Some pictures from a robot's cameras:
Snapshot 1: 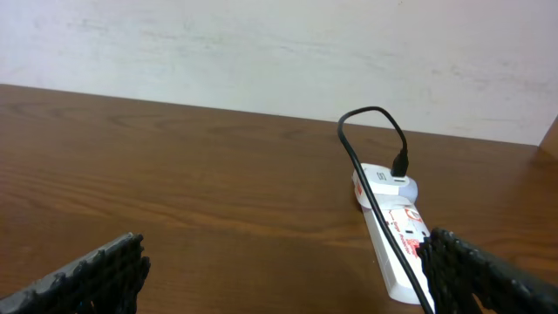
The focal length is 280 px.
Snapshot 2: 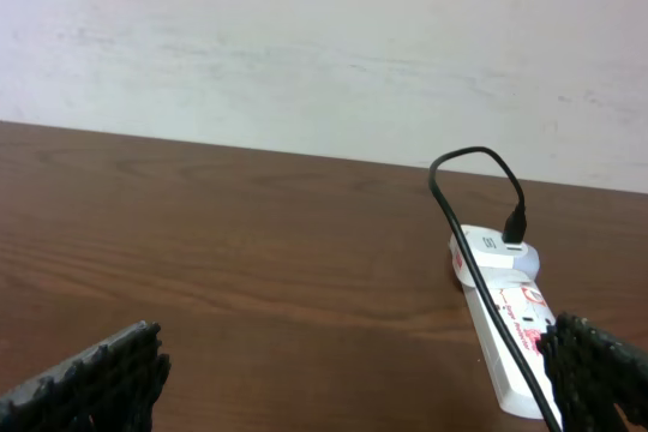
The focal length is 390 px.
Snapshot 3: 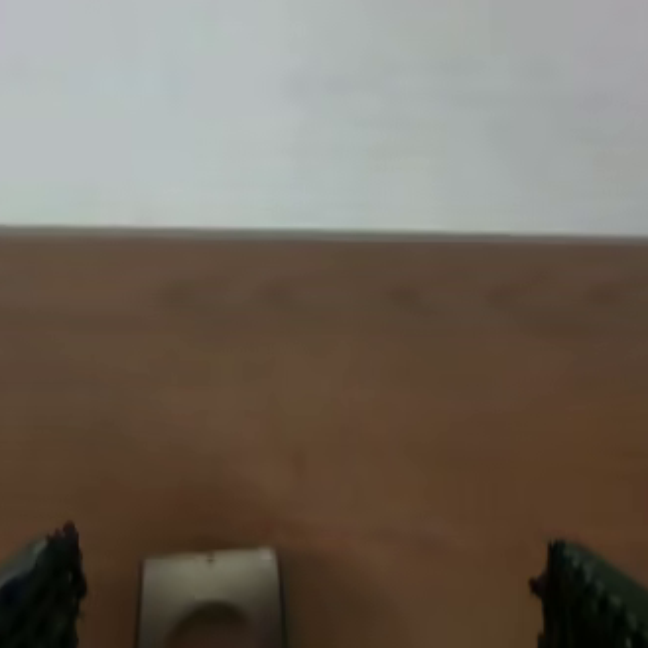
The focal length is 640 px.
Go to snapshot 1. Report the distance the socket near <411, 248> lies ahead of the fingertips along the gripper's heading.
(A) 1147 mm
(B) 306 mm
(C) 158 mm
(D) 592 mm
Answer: C
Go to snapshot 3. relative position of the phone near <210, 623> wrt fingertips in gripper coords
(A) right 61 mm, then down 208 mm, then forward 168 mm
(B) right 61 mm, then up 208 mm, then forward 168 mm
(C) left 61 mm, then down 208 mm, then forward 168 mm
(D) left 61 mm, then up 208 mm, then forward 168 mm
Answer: C
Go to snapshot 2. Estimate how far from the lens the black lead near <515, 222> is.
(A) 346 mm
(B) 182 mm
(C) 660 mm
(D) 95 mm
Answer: A
